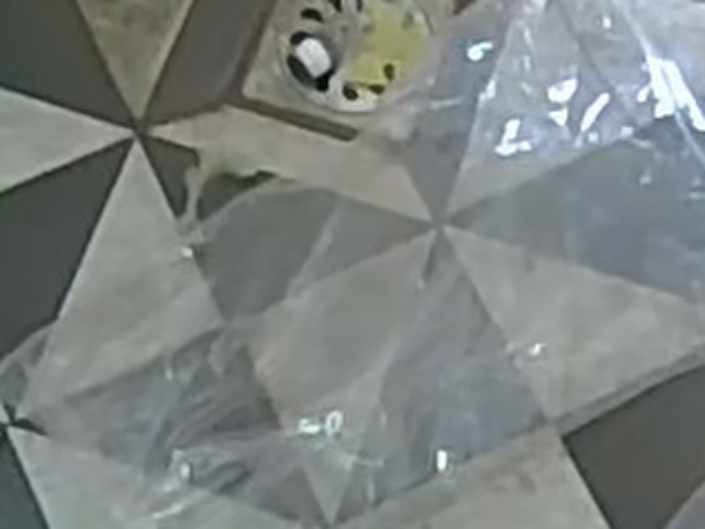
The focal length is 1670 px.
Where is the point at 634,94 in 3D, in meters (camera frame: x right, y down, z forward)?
(0.153, -0.092, 0.900)

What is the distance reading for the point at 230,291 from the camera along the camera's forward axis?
0.872 metres

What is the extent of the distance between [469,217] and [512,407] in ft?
0.359

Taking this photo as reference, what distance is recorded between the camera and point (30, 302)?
2.949 feet

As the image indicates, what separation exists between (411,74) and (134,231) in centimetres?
18.2

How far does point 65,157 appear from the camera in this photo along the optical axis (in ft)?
3.068

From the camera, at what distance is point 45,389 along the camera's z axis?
860 mm

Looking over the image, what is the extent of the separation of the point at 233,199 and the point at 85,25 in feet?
0.476

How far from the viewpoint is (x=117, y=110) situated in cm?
94.2

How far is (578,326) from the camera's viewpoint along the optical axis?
2.873 ft

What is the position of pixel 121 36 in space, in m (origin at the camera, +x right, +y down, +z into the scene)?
(-0.132, -0.130, 0.963)

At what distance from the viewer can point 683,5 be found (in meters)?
0.968

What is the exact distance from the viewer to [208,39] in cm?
96.5

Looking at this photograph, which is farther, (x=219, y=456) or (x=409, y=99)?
(x=409, y=99)

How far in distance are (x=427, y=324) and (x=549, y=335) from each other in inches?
2.54

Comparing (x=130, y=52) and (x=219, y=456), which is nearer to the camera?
(x=219, y=456)

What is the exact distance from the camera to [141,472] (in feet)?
2.685

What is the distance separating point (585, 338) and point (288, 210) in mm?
170

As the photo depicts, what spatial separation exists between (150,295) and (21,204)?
3.73 inches

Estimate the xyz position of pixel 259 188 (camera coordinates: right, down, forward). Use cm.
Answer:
(-5.0, -4.1, 90.6)
